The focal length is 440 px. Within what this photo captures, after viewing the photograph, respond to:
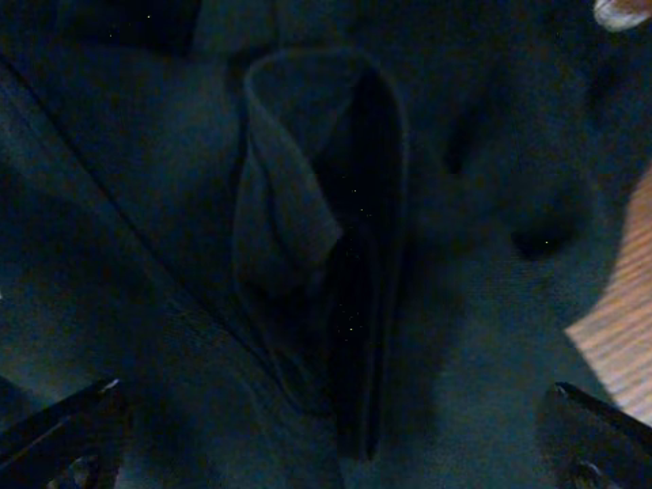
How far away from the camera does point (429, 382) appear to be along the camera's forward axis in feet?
0.455

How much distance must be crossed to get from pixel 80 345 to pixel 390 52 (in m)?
0.134

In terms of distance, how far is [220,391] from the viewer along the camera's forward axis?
0.140m

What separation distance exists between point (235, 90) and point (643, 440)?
134 millimetres

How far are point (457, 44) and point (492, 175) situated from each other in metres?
0.046

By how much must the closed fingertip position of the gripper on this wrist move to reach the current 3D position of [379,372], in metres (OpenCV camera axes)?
(0.015, 0.005, 0.042)

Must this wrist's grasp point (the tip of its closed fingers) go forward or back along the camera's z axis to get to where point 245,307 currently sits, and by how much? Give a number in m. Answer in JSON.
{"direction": "forward", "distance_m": 0.043}

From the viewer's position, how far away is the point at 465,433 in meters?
0.139

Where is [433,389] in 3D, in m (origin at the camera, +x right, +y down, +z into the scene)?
(0.034, 0.046, 0.139)

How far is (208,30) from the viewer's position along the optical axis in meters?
0.141

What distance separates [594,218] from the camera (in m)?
0.135

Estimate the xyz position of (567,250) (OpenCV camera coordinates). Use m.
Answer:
(0.075, 0.002, 0.136)

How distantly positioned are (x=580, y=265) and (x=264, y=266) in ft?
0.325

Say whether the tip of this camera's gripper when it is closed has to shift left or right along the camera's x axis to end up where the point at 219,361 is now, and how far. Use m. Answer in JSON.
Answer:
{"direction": "left", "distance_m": 0.035}

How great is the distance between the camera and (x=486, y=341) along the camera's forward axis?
13.6 cm

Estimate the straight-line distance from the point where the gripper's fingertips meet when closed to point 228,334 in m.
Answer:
0.052

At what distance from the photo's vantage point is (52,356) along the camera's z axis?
13.0cm

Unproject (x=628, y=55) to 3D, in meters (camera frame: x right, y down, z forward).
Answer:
(0.102, -0.064, 0.145)

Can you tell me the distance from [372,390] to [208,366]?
0.052 m

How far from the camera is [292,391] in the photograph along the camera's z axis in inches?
5.31

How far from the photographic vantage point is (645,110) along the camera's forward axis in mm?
145
